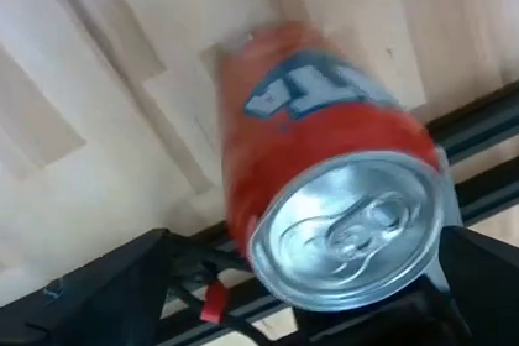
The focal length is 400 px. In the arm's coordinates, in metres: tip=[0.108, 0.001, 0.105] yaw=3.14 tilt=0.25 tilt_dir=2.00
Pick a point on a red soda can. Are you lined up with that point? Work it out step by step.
Red soda can: at (334, 182)
Spot straight below the gripper: (273, 88)
Error right in the picture ≈ 0.004 m
Error up in the picture ≈ 0.020 m (measured parallel to the ground, though from here the point appears below the landing spot)
Picture right, in the arm's axes = (cos(yaw), sin(yaw)) = (cos(3.14), sin(3.14)) = (-1.000, 0.002)
Picture up, in the arm's axes = (-sin(yaw), cos(yaw)) = (-0.002, -1.000)
Move = error right × picture right + error up × picture up = 0.004 × (-1.000, 0.002) + 0.020 × (-0.002, -1.000) = (-0.004, -0.020) m
New position = tip + move = (0.108, 0.001) + (-0.004, -0.020) = (0.104, -0.019) m
Length of the move = √((-0.004)² + (-0.020)²) = 0.02040 m
Lined up (within 0.02 m)? 0.02040 ≥ 0.02, so no
